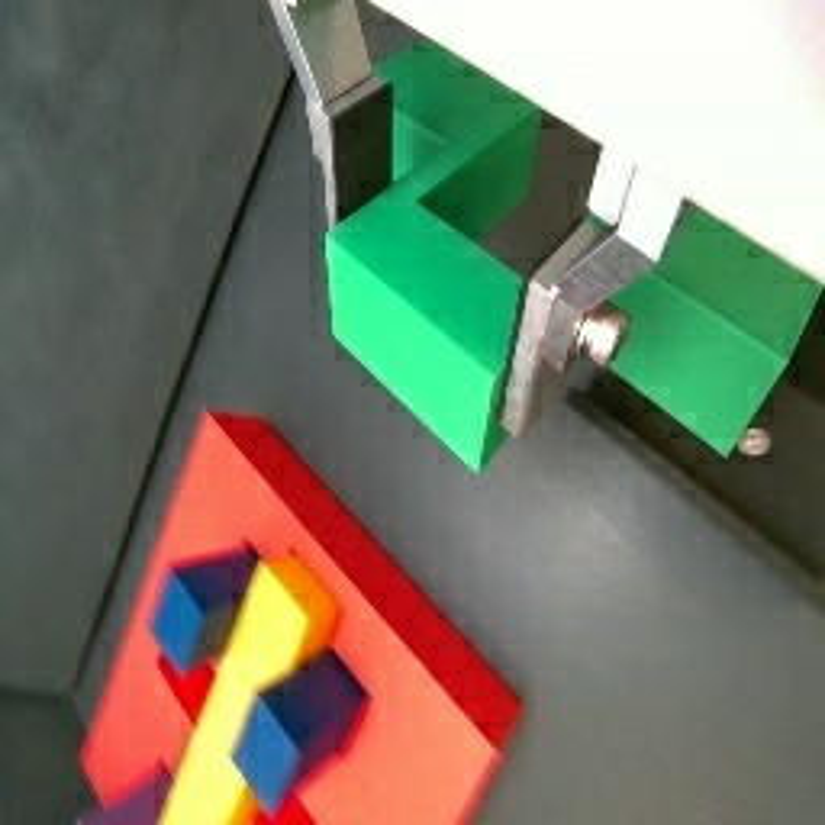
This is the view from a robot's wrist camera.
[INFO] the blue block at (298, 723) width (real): 4 centimetres.
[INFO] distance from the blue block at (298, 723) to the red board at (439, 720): 7 centimetres.
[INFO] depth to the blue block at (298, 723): 23 centimetres.
